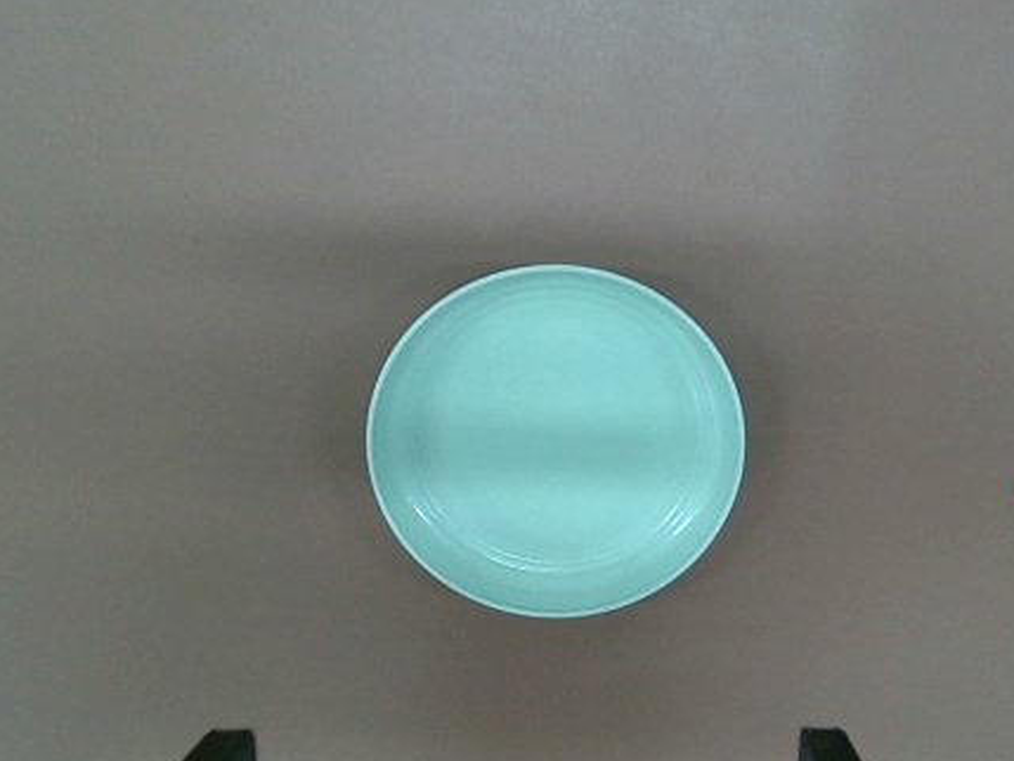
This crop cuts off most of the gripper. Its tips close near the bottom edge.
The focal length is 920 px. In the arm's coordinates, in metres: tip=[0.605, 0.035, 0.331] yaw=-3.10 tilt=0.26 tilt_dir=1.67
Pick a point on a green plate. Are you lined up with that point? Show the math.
Green plate: pixel (559, 417)
Going straight down, the gripper lands at: (556, 305)
Gap right in the picture ≈ -0.001 m
Gap up in the picture ≈ -0.063 m
Picture right, in the arm's axes = (cos(yaw), sin(yaw)) = (cos(-3.10), sin(-3.10)) = (-0.999, -0.042)
Picture up, in the arm's axes = (-sin(yaw), cos(yaw)) = (0.042, -0.999)
Move = gap right · picture right + gap up · picture up = -0.001 · (-0.999, -0.042) + (-0.063) · (0.042, -0.999) = (-0.002, 0.063) m
Goal = tip + move = (0.605, 0.035) + (-0.002, 0.063) = (0.603, 0.098) m
Length of the move = √((-0.002)² + 0.063²) = 0.063 m
Lined up (within 0.02 m)? 0.063 ≥ 0.02, so no
